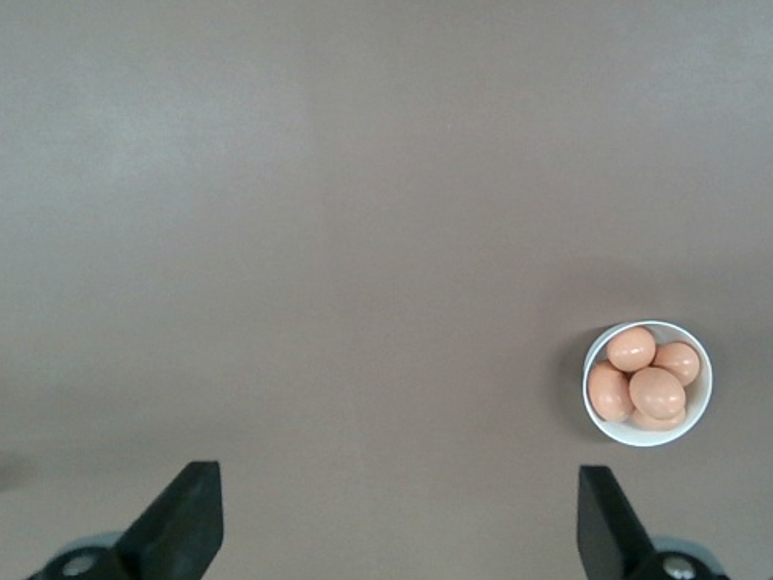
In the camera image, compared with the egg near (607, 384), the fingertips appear lower.
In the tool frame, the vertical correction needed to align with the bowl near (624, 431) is 14.8 cm down.
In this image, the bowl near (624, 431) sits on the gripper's right.
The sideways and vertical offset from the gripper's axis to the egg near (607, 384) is 16.3 cm to the right and 10.2 cm down.
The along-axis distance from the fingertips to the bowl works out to 38.3 cm.
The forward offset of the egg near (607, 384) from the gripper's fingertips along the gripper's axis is 38.2 cm.
